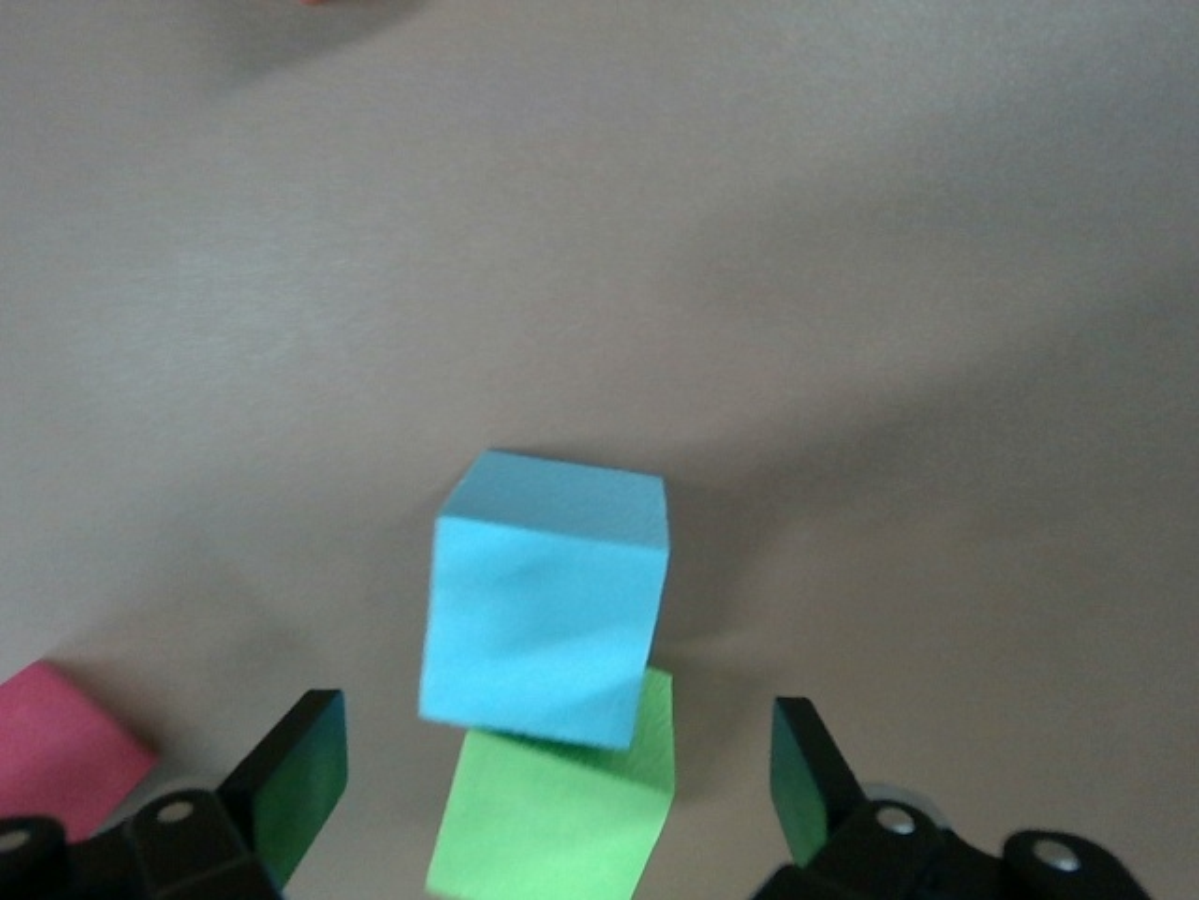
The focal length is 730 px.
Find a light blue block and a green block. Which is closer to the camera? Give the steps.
Light blue block: at (551, 552), depth ≈ 18.2 cm
Green block: at (547, 820), depth ≈ 20.2 cm
Comparison: 18.2 < 20.2
Closer to the camera: light blue block
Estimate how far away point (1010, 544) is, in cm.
23.7
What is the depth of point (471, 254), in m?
0.220
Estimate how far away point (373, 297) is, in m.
0.226
